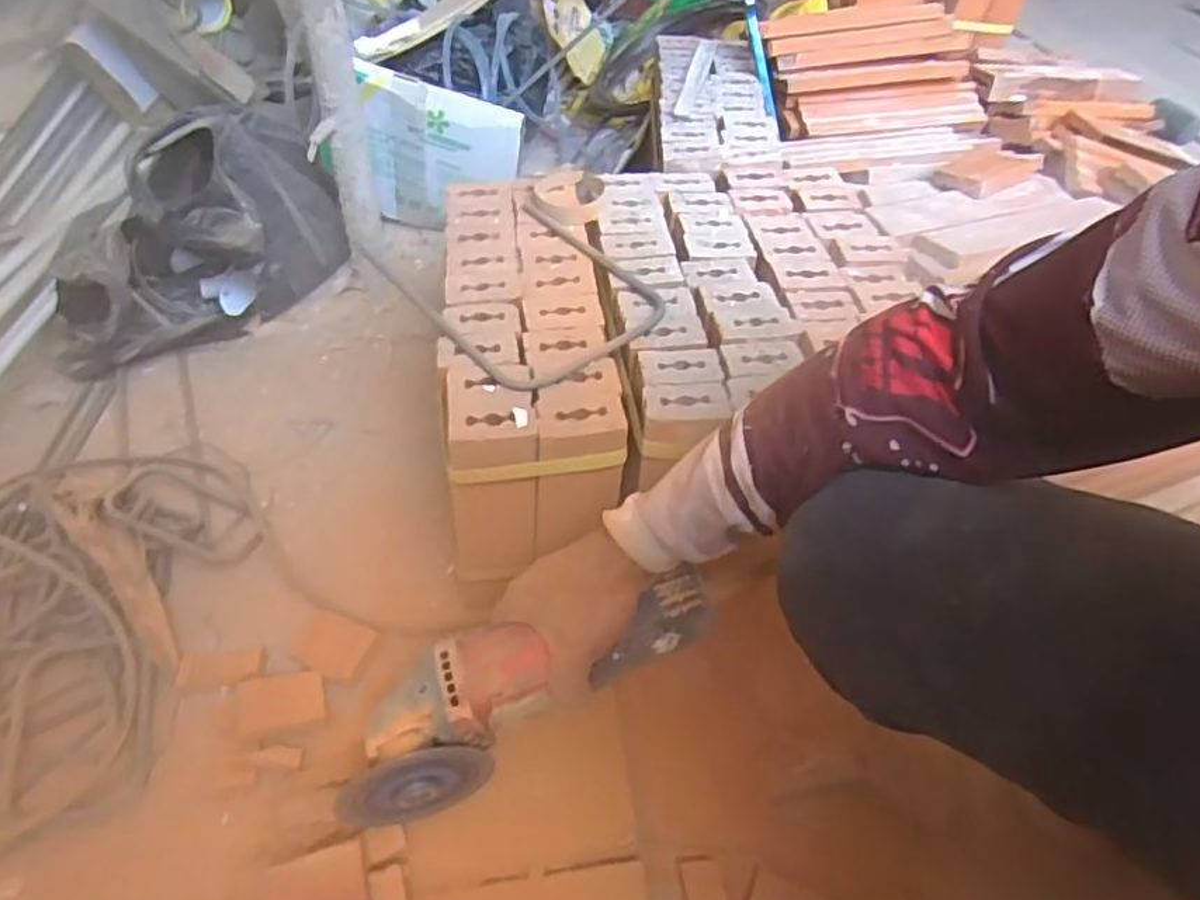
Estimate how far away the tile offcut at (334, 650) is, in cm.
65.8
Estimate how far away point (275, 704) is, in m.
0.61
